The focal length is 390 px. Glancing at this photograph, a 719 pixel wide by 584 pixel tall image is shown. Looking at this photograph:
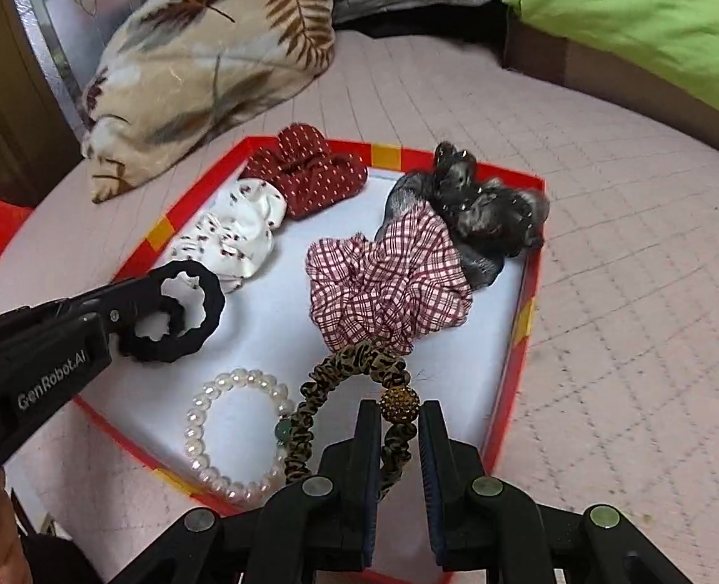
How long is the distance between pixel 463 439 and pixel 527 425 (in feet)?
0.121

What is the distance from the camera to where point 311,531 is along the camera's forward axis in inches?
2.65

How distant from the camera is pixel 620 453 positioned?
0.153 meters

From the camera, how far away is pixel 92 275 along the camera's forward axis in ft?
0.957

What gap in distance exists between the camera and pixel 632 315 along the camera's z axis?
0.200 metres

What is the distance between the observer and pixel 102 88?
32.0 centimetres

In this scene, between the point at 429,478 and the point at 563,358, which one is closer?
the point at 429,478

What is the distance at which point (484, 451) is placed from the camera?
0.527 feet

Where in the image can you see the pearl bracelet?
[232, 431]

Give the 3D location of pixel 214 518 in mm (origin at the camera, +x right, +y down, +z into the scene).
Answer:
(-32, 47, 67)

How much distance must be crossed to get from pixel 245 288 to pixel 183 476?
12.3 cm

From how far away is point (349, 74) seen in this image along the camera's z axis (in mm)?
464

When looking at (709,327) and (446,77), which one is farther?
(446,77)

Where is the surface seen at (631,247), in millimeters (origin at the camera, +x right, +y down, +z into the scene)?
(202, -37, 234)

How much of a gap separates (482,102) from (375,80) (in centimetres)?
14.3

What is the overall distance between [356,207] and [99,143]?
0.306 m

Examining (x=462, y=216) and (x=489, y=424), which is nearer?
(x=489, y=424)

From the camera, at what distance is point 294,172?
11.09 inches
